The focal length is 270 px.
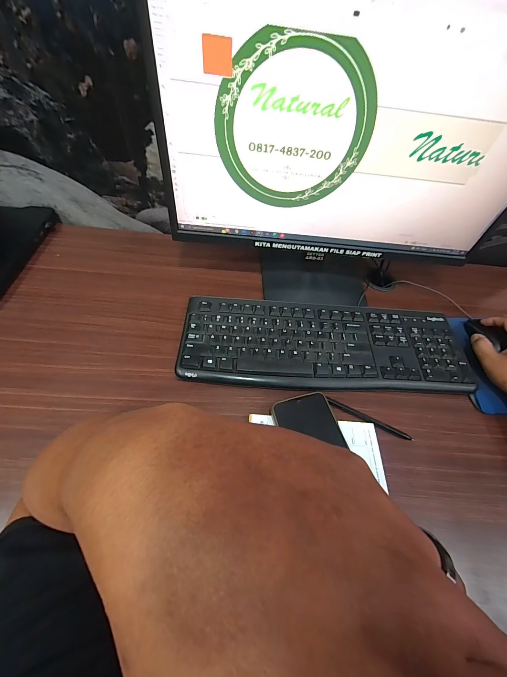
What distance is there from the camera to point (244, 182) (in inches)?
14.63

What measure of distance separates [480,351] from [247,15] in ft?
1.680

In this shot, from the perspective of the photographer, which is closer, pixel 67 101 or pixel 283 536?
pixel 283 536

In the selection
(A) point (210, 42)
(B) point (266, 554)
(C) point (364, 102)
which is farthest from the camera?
(C) point (364, 102)

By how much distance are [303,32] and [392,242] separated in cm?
29.1

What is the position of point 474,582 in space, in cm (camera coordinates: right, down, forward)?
(23.3, 25.7, 28.6)

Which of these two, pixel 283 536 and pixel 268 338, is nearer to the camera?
pixel 283 536

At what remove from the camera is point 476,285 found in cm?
57.8

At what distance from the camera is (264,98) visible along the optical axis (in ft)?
0.983

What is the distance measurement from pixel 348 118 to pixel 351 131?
1.4 centimetres

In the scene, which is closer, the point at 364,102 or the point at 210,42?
the point at 210,42

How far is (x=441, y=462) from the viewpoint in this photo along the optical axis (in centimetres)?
35.5

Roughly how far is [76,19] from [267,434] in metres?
0.553

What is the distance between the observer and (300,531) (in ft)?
0.238

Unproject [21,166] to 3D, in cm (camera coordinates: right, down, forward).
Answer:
(-42.0, -31.1, 49.0)

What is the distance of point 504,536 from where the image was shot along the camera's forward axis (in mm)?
311

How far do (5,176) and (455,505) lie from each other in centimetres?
88.7

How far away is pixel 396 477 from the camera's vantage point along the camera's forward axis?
335 mm

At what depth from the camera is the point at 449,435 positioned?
0.379 metres

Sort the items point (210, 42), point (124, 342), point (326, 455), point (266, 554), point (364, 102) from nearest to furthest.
1. point (266, 554)
2. point (326, 455)
3. point (210, 42)
4. point (364, 102)
5. point (124, 342)

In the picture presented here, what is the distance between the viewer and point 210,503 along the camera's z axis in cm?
7.6

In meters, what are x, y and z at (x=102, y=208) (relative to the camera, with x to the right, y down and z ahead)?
(-0.306, -0.264, 0.550)

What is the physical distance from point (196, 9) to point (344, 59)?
5.80 inches
